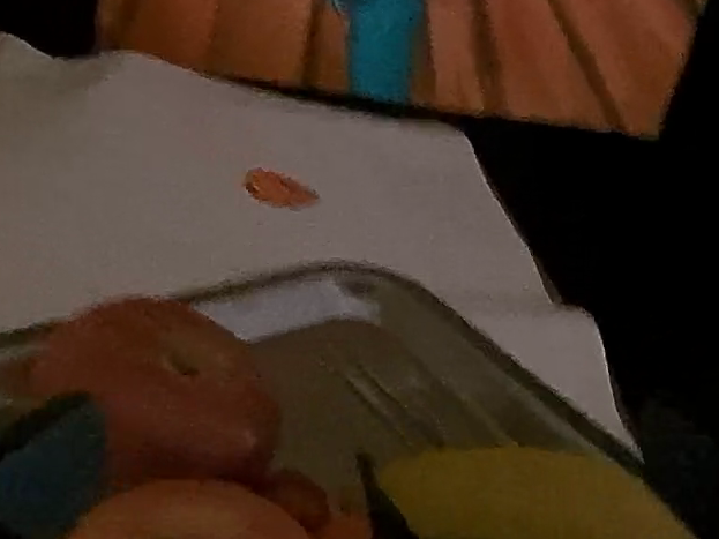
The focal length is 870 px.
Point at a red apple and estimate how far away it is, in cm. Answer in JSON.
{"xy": [156, 388], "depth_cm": 21.6}
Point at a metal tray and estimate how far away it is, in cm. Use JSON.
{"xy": [455, 342], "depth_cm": 32.4}
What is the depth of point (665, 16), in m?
0.860
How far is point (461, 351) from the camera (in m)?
0.321
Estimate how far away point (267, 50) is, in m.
0.809
